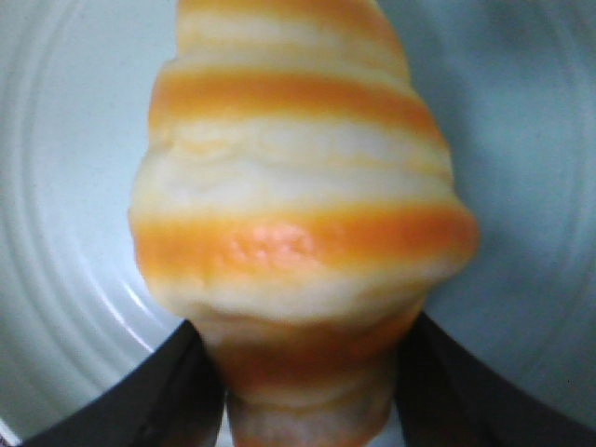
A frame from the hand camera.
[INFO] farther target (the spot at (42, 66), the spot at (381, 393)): The spot at (42, 66).
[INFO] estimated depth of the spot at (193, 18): 9.0cm.
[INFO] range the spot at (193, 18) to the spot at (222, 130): 2.5cm.
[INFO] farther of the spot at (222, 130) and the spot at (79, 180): The spot at (79, 180).
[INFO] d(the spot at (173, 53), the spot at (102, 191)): 4.5cm.
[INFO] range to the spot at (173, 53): 13.2cm.
